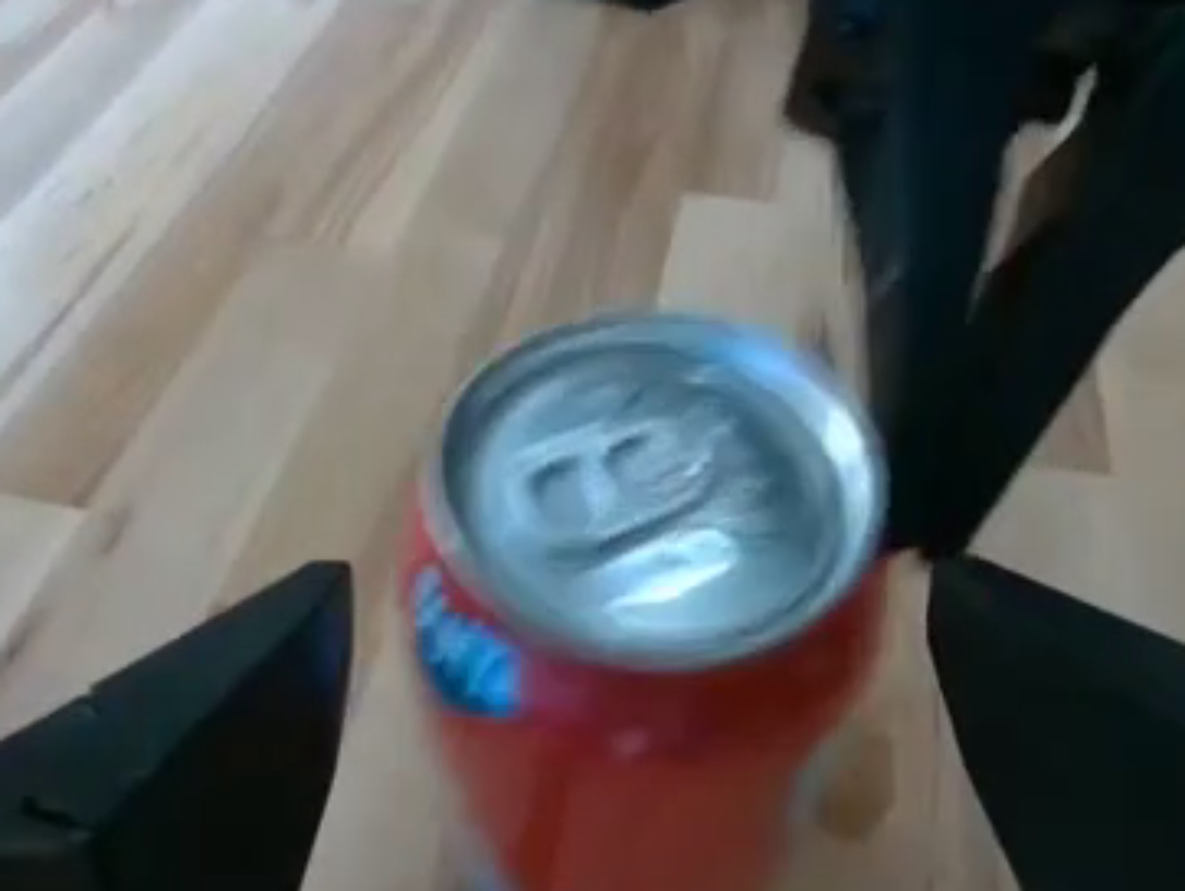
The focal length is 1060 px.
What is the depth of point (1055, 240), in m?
0.138
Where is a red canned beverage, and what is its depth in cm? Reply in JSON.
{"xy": [646, 578], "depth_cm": 11.9}
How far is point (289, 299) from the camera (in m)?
0.333
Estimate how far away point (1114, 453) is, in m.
0.293
